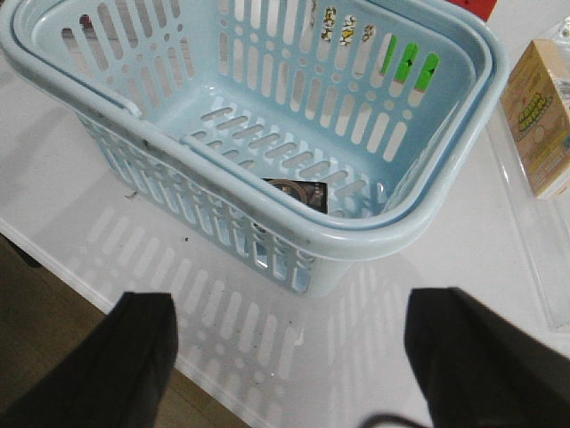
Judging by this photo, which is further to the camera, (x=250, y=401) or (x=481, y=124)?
(x=250, y=401)

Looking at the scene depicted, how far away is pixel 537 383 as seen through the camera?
0.071m

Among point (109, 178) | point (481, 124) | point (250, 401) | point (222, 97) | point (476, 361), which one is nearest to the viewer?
point (476, 361)

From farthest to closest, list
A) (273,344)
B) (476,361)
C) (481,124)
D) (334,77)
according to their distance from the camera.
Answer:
(334,77) → (273,344) → (481,124) → (476,361)

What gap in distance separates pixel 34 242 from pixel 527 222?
48.5cm

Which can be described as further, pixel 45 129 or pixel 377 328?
pixel 45 129

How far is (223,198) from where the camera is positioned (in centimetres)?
24.9

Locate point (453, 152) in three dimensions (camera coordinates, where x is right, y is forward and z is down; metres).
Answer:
(0.101, 0.259, -0.030)

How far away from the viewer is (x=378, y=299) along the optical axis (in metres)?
0.403

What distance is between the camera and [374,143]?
1.463 ft

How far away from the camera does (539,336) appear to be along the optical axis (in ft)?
1.296

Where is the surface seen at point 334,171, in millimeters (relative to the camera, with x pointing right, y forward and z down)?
(55, 465, -34)

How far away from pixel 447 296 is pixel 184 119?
426 mm

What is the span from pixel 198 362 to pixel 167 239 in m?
0.118

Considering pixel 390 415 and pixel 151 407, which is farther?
pixel 390 415

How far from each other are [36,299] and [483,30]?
1308 millimetres

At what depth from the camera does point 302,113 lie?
472mm

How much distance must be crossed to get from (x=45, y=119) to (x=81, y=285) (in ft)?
0.671

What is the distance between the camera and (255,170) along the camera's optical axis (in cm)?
45.7

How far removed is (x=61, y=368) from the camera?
81 millimetres

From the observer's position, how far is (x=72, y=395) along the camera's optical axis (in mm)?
75

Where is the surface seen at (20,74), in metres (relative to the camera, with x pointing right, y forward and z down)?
(-0.168, 0.283, -0.083)

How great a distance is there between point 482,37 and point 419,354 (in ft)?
0.948
